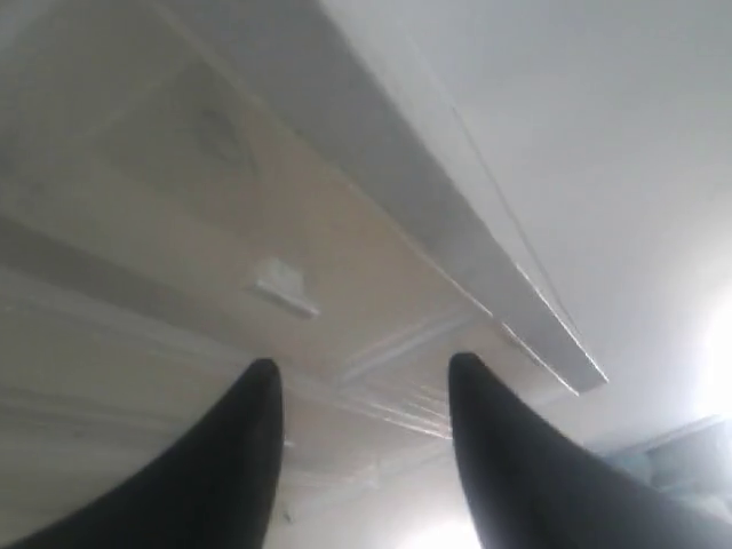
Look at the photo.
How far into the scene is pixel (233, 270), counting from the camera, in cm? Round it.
Maybe 16 cm.
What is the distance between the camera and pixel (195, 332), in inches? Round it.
That's 7 in.
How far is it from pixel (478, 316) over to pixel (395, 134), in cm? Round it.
About 12 cm.
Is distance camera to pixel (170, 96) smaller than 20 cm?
yes
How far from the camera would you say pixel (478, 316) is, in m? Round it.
I'd estimate 0.22 m.
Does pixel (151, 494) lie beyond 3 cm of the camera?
yes
